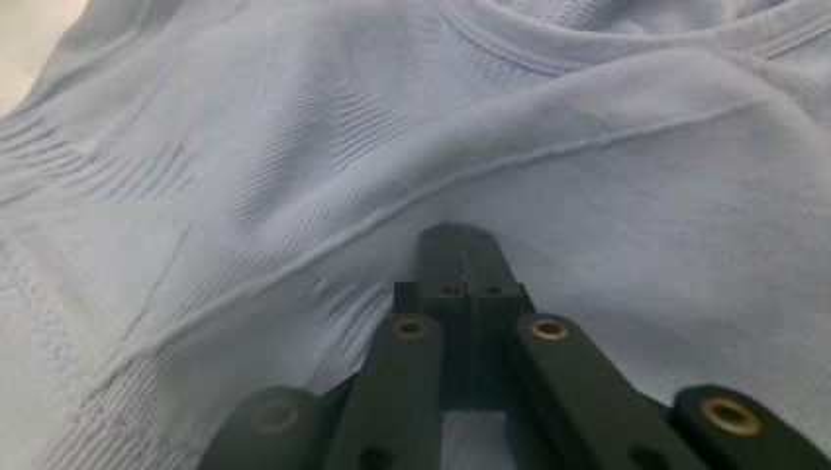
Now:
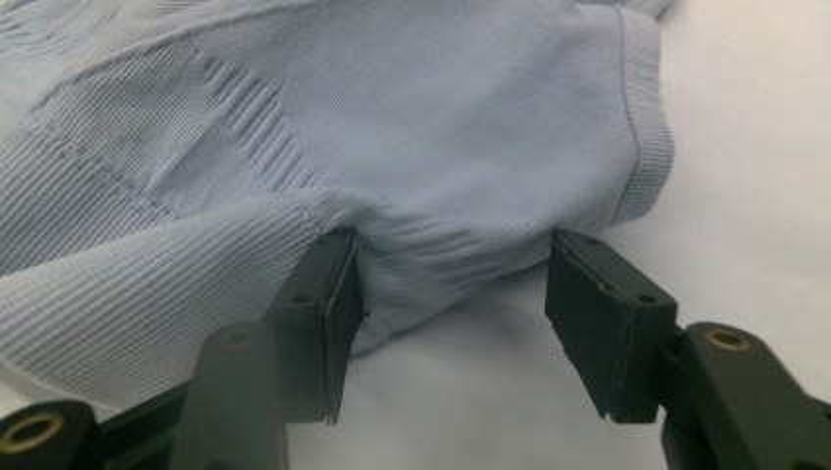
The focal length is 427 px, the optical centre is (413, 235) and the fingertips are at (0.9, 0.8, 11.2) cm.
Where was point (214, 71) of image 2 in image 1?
[333, 293]
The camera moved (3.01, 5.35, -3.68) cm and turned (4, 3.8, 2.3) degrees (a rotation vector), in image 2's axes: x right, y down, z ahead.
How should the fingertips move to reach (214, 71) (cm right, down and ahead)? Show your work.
Match in image 1: (333, 293)
Lens distortion: small
Corrected for the turn = (333, 293) rotated by (-4, -3.8, -2.3) degrees = (305, 329)
Disparity in y = 329 − 71 = 258 px
Pixels from centre = 329 − 235 = 94 px
Depth = (focal length × move down − pixels from centre × move ahead) / disparity = (427 × 5.35 − 94 × (-3.68)) / 258 = (2284.45 − (-345.92)) / 258 = 2630.37 / 258 = 10.2 cm
Right of the camera = (x − centre x) × depth / focal length = (214 − 413) × 10.2 / 427 = -4.8 cm
Down from the camera = (y − centre y) × depth / focal length = (71 − 235) × 10.2 / 427 = -3.9 cm
Offset = (right, down, depth) − fingertips = (-4.8, -3.9, 10.2) − (0.9, 0.8, 11.2) = (-5.7, -4.7, -1.0) cm
Is that point where the fingertips would close? no
